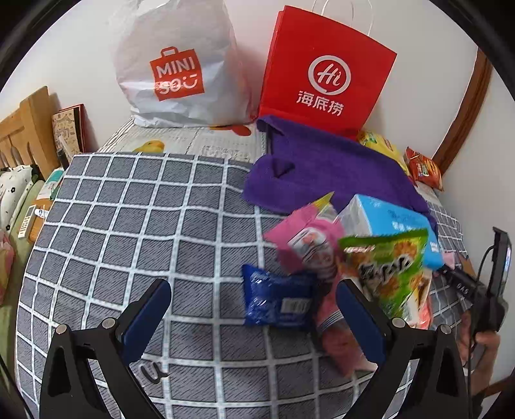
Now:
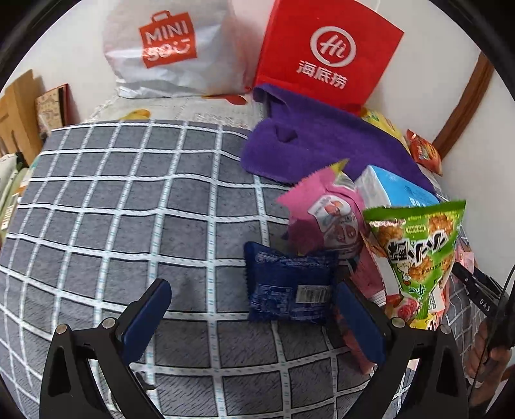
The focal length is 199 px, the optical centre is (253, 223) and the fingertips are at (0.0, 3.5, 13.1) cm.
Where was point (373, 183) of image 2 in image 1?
[358, 211]
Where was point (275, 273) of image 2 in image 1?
[266, 289]
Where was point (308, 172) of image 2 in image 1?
[298, 205]
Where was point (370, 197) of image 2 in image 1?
[355, 224]
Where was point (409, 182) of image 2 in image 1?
[396, 206]
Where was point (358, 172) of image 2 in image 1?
[348, 200]
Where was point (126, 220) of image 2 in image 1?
[148, 243]
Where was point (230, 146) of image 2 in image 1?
[235, 180]
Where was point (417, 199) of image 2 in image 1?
[401, 223]
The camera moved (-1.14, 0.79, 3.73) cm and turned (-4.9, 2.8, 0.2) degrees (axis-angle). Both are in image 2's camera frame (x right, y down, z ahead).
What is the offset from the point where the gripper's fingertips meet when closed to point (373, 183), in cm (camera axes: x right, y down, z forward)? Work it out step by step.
Match in image 1: (358, 211)
Lens distortion: too large to triangulate
Depth by eye ≈ 16.7 cm
Right of the camera ≈ 11.8 cm
Down from the camera ≈ -4.0 cm
From the fingertips = (right, down, depth) - fingertips = (11.8, -4.0, 16.7) - (0.0, 3.5, 13.1) = (11.8, -7.5, 3.6) cm
Between the fingers? no
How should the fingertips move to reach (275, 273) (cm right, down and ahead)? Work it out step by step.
Match in image 1: (266, 289)
Lens distortion: small
Without the rotation = (266, 289) rotated by (4.9, -2.8, -0.2) degrees = (256, 270)
Shift in x = 256 - 275 = -19 px
Pixels from centre = 256 - 253 = 3 px
Depth = (focal length * move right - pixels from centre * move ahead) / shift = (199 * (-1.14) - 3 * 3.73) / (-19) = (-226.86 - 11.19) / (-19) = -238.05 / (-19) = 12.5 cm
Right of the camera = (x - centre x) * depth / focal length = (275 - 253) * 12.5 / 199 = 1.4 cm
Down from the camera = (y - centre y) * depth / focal length = (273 - 223) * 12.5 / 199 = 3.1 cm
From the fingertips = (right, down, depth) - fingertips = (1.4, 3.1, 12.5) - (0.0, 3.5, 13.1) = (1.4, -0.4, -0.6) cm
Between the fingers? yes
